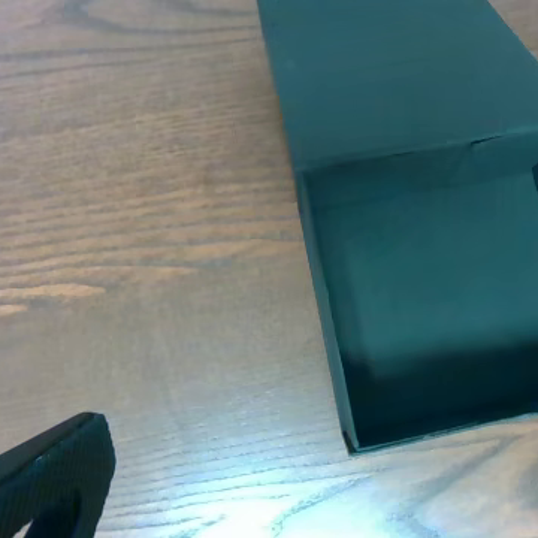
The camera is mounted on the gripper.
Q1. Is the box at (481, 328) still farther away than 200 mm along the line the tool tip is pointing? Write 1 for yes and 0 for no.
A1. 1

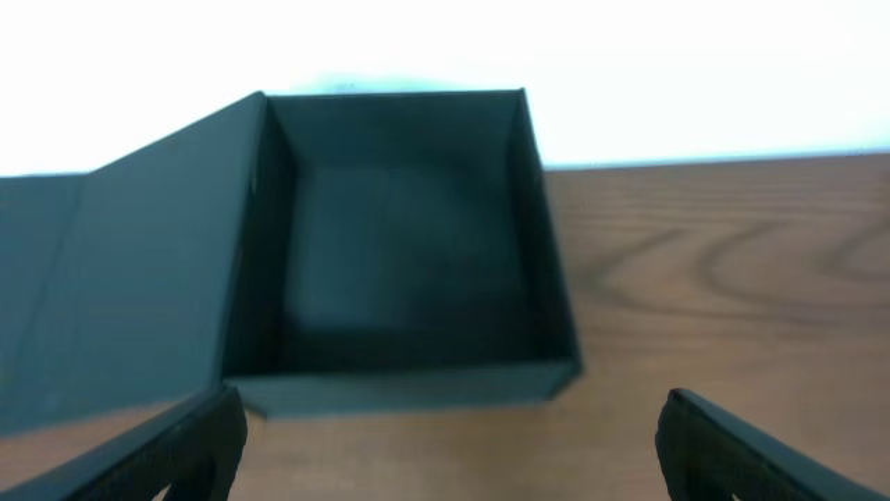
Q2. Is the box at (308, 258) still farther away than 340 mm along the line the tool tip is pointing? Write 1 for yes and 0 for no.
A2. 0

